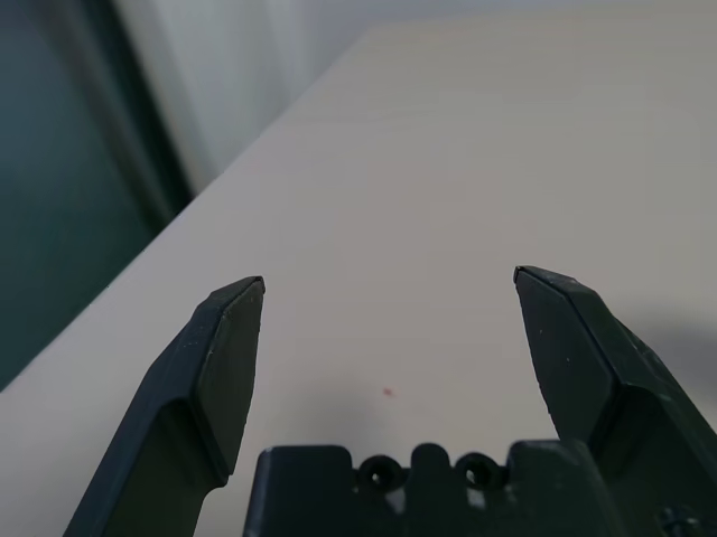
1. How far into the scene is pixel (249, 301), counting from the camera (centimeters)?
11.2 centimeters
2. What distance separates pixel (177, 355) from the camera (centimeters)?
8.6 centimeters
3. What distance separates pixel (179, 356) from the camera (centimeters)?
8.5 centimeters
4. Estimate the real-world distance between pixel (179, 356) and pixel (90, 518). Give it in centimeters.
3.1 centimeters
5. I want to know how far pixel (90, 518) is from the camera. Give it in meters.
0.060 meters
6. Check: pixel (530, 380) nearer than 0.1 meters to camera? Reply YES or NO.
NO
